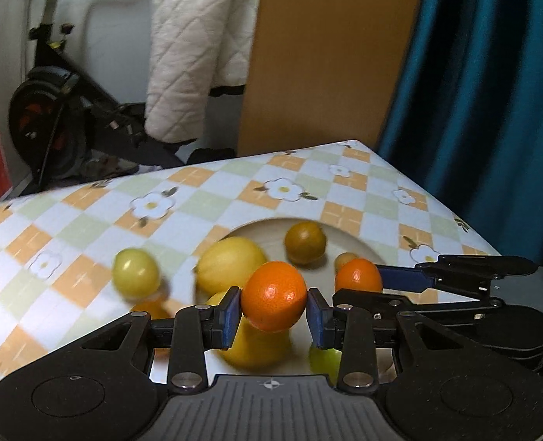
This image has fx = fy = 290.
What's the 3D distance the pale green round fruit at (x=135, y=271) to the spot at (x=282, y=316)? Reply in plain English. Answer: Roughly 0.141 meters.
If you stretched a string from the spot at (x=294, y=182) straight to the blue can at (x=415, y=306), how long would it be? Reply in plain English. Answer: No blue can in view, so I can't say.
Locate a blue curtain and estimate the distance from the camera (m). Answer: (x=493, y=98), 0.388 meters
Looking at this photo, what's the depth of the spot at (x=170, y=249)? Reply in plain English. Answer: Around 0.293 meters.
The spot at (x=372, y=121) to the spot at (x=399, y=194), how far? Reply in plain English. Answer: ~0.225 meters
